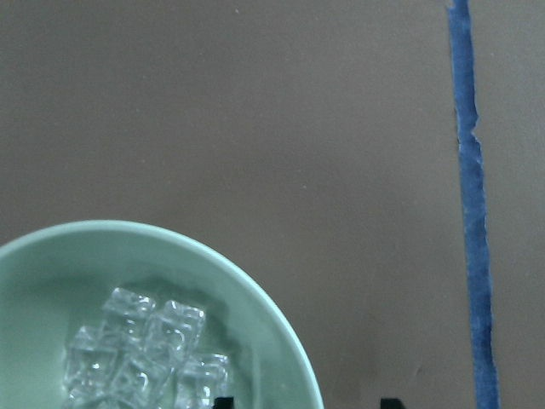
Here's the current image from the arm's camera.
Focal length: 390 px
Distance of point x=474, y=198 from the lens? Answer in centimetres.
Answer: 17.0
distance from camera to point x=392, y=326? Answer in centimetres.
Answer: 16.9
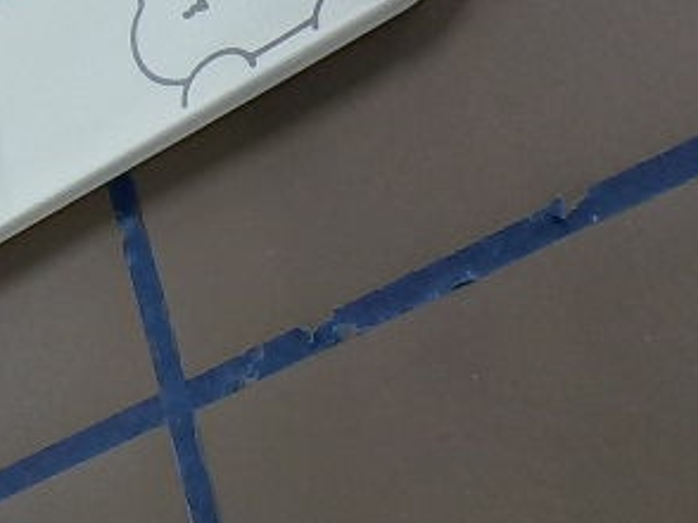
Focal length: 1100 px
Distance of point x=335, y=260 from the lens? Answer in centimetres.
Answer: 32.1
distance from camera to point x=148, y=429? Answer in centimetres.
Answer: 34.0
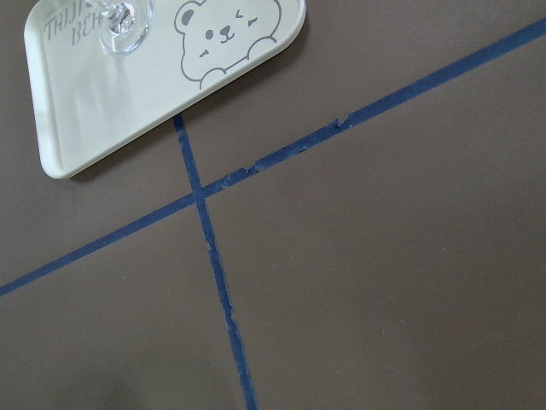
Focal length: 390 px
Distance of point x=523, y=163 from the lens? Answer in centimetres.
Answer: 23.4
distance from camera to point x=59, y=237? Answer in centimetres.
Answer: 40.6
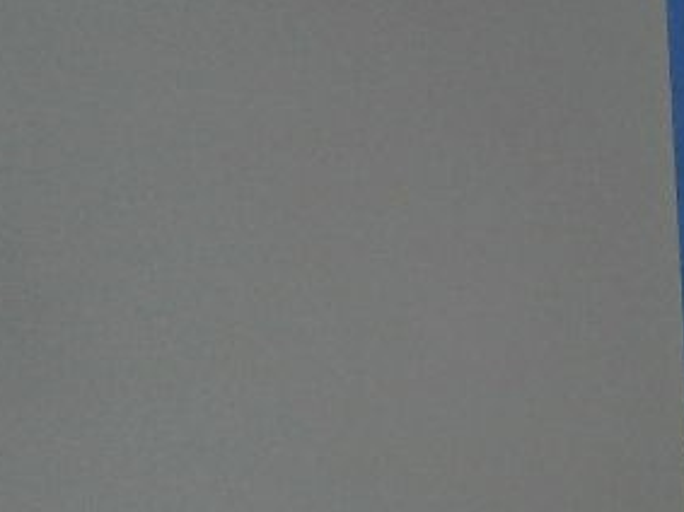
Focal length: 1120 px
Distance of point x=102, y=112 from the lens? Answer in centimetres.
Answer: 36.5
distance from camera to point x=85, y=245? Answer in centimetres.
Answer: 36.6
